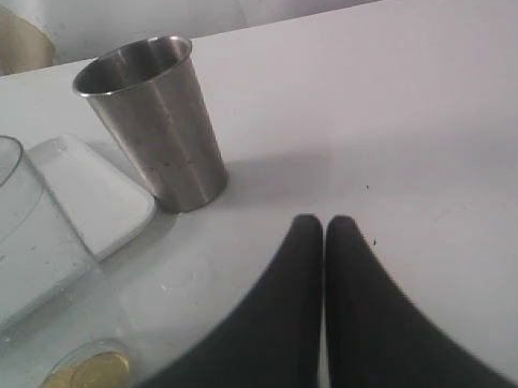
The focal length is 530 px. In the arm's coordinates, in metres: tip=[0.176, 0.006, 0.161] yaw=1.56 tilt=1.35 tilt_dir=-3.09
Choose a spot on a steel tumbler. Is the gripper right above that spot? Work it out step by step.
Steel tumbler: pixel (156, 124)
Spot straight below the gripper: below the image
Gap right in the image ≈ -0.151 m
Gap up in the image ≈ 0.256 m
Image right, in the arm's axes = (cos(yaw), sin(yaw)) = (cos(1.56), sin(1.56)) = (0.011, 1.000)
Image up, in the arm's axes = (-sin(yaw), cos(yaw)) = (-1.000, 0.011)
Move = gap right · image right + gap up · image up = -0.151 · (0.011, 1.000) + 0.256 · (-1.000, 0.011) = (-0.258, -0.148) m
Target = tip + move = (0.176, 0.006) + (-0.258, -0.148) = (-0.082, -0.142) m
Distance to move = √((-0.258)² + (-0.148)²) = 0.297 m
Lined up (within 0.02 m)? 0.297 ≥ 0.02, so no
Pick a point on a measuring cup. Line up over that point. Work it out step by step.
Measuring cup: pixel (18, 237)
Spot straight below the gripper: below the image
Gap right in the image ≈ -0.149 m
Gap up in the image ≈ 0.090 m
Image right, in the arm's axes = (cos(yaw), sin(yaw)) = (cos(1.56), sin(1.56)) = (0.011, 1.000)
Image up, in the arm's axes = (-sin(yaw), cos(yaw)) = (-1.000, 0.011)
Move = gap right · image right + gap up · image up = -0.149 · (0.011, 1.000) + 0.090 · (-1.000, 0.011) = (-0.092, -0.148) m
Target = tip + move = (0.176, 0.006) + (-0.092, -0.148) = (0.084, -0.142) m
Distance to move = √((-0.092)² + (-0.148)²) = 0.174 m
Lined up already (within 0.02 m)? 0.174 ≥ 0.02, so no
